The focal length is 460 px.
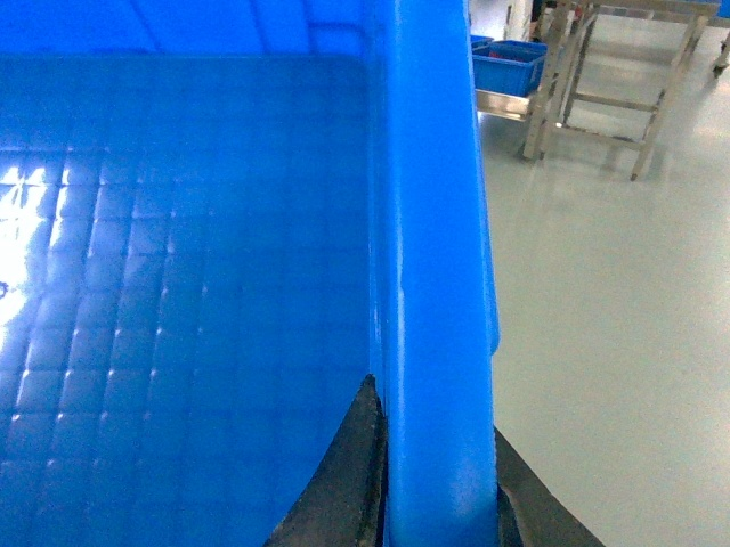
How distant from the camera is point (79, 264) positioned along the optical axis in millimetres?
237

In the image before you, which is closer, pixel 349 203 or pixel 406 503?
pixel 406 503

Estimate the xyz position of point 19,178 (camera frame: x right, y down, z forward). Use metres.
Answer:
(-0.204, -0.060, 0.260)

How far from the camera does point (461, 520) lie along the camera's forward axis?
0.066m

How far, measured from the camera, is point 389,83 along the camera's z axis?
0.093 metres

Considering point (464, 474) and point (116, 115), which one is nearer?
point (464, 474)

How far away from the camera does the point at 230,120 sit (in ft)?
0.850

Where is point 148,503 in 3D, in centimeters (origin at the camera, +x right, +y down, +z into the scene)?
(-10.2, 10.0, 20.4)

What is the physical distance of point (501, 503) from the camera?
66 millimetres

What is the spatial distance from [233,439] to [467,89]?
0.609 feet

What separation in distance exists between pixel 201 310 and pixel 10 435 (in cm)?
10.4

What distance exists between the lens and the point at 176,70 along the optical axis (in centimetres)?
27.7

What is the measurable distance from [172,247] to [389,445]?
0.673 ft

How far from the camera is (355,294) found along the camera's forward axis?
23.8 cm

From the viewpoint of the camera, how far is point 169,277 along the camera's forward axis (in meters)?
0.235

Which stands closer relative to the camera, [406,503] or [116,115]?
[406,503]

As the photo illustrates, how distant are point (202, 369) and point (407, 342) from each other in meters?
0.176
